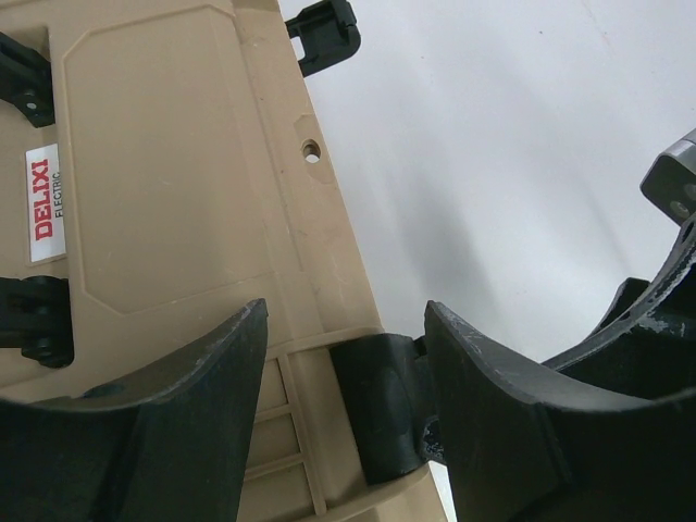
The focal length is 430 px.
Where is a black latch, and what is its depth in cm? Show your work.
Pixel: (324, 26)
Edge pixels: (303, 43), (356, 21)
Apparent span = sqrt((356 - 303)**2 + (43 - 21)**2) = 57 px
True span ~ 3.8 cm
Distance from the camera = focal length * true span / apparent span = 430 * 3.8 / 57 = 28.7 cm
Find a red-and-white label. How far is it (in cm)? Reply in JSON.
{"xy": [47, 233], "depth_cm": 19.3}
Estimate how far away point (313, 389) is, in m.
0.155
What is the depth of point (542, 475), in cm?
6.2
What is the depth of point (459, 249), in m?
0.383
